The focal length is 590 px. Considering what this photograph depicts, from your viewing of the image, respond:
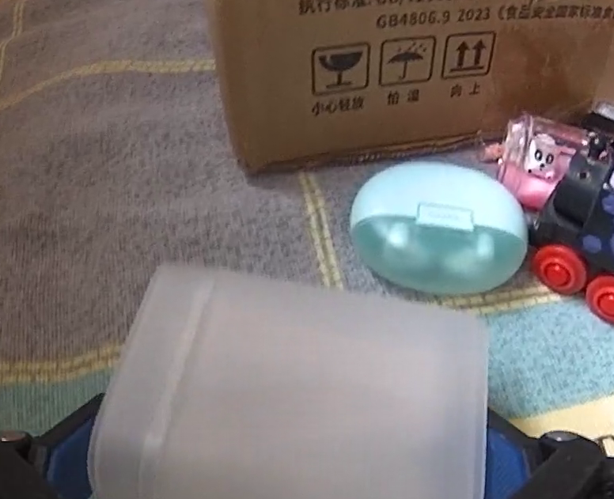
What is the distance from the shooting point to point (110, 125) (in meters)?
0.240

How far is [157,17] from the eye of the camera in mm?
299

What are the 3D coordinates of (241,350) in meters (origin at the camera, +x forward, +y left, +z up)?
(0.128, 0.014, -0.022)

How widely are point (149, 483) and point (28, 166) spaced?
0.167 m

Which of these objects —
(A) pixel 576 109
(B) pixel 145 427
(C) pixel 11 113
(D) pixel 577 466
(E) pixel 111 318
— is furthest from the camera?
(C) pixel 11 113

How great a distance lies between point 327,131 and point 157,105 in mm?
83

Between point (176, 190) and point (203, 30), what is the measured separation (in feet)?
0.380

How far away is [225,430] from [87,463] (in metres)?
0.030

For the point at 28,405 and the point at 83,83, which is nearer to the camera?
the point at 28,405

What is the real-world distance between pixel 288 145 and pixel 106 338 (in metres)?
0.094

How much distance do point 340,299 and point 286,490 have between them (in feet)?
0.155

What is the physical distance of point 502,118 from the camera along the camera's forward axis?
0.741ft

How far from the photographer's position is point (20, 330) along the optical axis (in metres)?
0.178

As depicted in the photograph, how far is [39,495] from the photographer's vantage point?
7.3 centimetres

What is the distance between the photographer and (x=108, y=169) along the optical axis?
8.80 inches

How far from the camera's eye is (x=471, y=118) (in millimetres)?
223

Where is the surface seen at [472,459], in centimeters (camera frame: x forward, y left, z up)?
(11.2, -3.4, -4.3)

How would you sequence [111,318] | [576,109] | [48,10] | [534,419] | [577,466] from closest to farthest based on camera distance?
[577,466] → [534,419] → [111,318] → [576,109] → [48,10]

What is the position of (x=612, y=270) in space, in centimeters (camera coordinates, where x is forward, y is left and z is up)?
(16.6, -9.5, -0.6)

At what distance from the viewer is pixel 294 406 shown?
122 mm

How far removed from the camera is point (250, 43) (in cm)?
17.7

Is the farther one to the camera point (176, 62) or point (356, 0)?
point (176, 62)

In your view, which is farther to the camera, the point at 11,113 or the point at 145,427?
the point at 11,113
